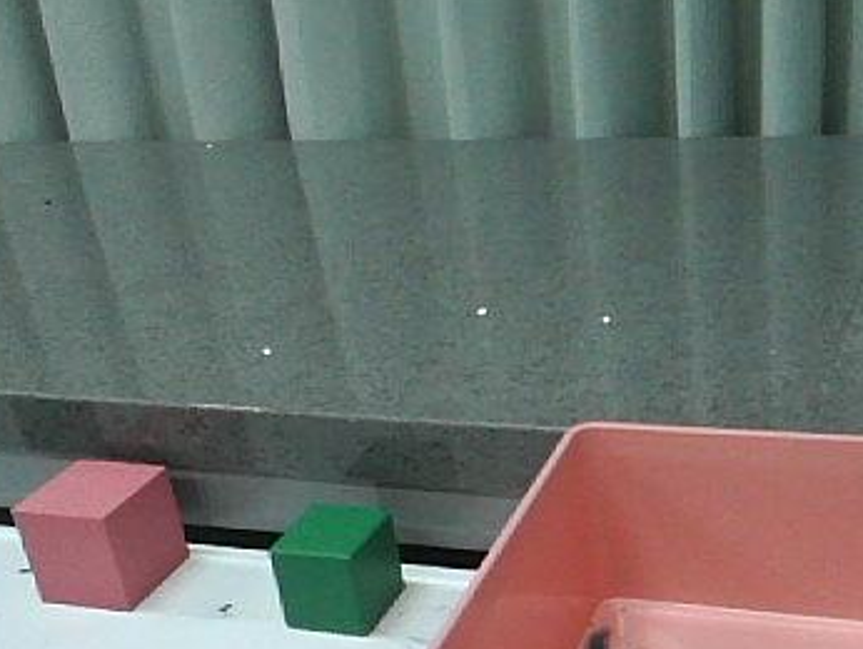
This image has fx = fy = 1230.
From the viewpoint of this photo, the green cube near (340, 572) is 0.626 meters away.
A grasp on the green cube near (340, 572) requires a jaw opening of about 0.066 meters.
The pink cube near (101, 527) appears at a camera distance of 0.662 meters.
